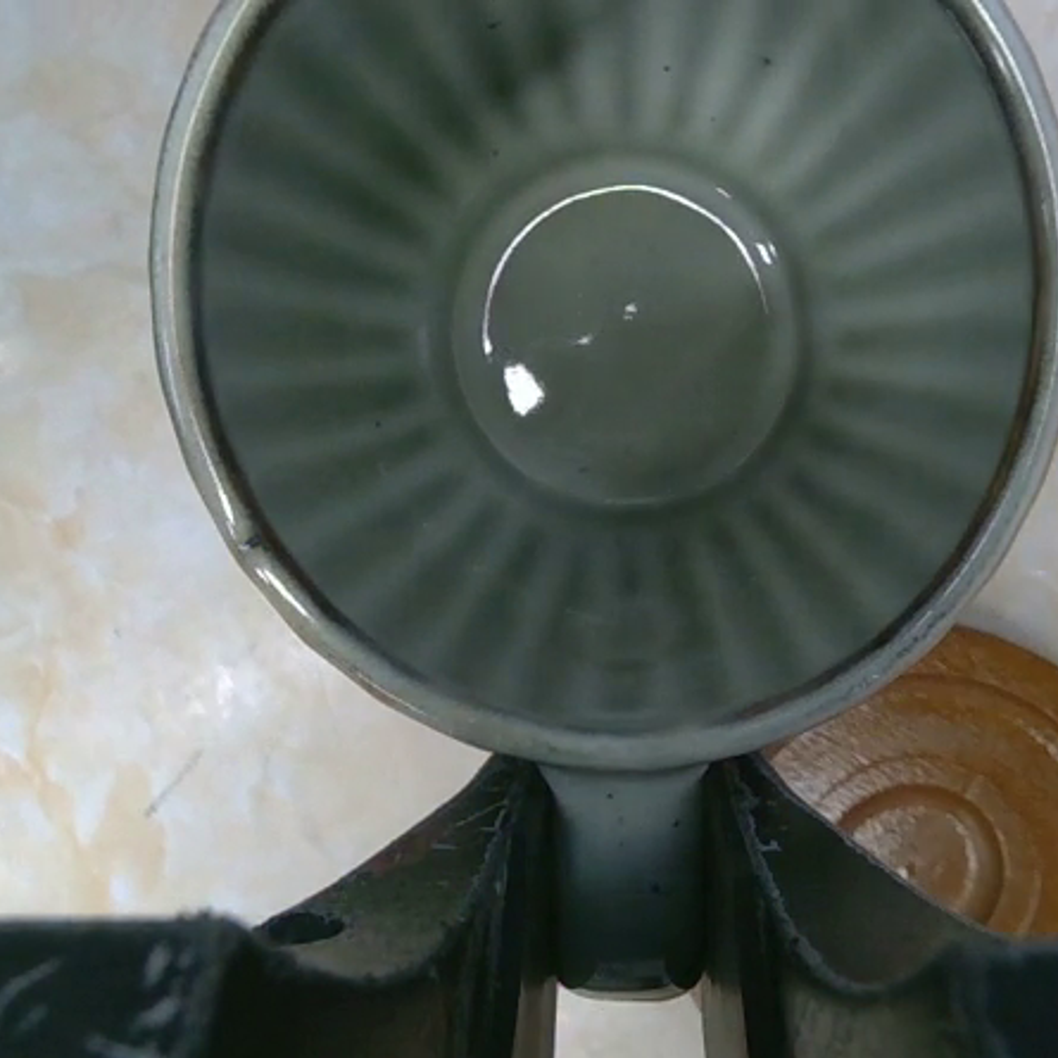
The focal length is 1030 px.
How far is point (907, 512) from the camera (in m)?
0.124
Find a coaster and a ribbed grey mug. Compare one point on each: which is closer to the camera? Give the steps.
Coaster: pixel (978, 773), depth ≈ 22.0 cm
Ribbed grey mug: pixel (614, 262), depth ≈ 14.4 cm
Compare the depths: 14.4 < 22.0
Closer: ribbed grey mug
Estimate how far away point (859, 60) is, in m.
0.120
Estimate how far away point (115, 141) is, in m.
0.207
